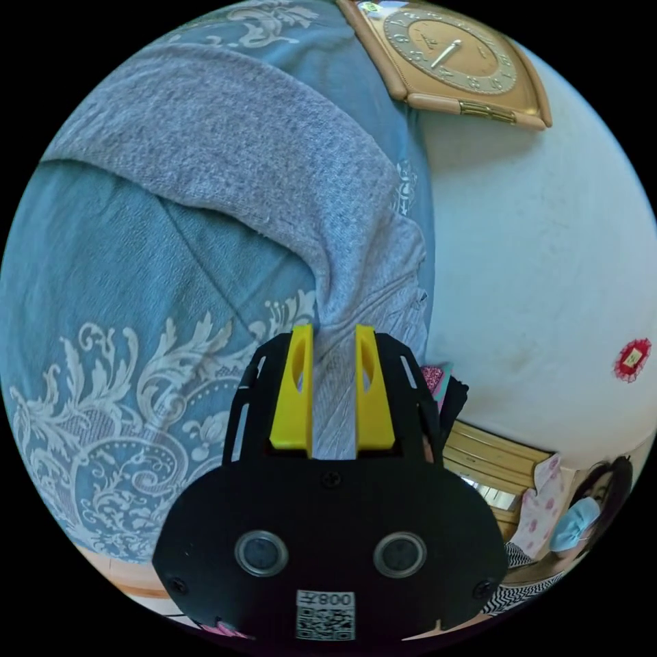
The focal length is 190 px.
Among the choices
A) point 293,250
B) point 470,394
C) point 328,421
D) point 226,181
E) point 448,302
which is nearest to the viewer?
point 226,181

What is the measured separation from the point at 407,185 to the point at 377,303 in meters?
0.26

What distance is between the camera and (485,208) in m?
0.39

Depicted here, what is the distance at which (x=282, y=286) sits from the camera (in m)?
0.18

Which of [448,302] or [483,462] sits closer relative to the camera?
[448,302]

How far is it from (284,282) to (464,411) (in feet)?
6.88

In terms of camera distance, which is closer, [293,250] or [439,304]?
[293,250]

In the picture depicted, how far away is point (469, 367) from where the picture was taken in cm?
102.2

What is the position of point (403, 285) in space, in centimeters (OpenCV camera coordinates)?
(15.0, -10.0, 37.7)

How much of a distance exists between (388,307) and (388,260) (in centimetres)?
9.9

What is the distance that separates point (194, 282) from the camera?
4.58 inches

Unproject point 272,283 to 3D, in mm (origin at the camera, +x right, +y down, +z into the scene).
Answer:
(-56, -47, 172)

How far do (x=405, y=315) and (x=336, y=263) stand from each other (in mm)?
334

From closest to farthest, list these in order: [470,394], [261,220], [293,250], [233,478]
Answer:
[233,478]
[261,220]
[293,250]
[470,394]

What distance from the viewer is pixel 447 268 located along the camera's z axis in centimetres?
64.9

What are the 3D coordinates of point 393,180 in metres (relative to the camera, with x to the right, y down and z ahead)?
(0.066, -0.161, 0.158)

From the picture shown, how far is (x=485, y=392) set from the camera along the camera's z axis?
1105 millimetres

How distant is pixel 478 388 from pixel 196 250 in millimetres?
1620

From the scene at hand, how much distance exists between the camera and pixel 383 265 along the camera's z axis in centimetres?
28.2

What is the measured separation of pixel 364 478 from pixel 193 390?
15.8 cm

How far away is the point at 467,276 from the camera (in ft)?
2.02

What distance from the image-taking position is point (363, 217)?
0.16 meters

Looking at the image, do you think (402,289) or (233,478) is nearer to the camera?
(233,478)
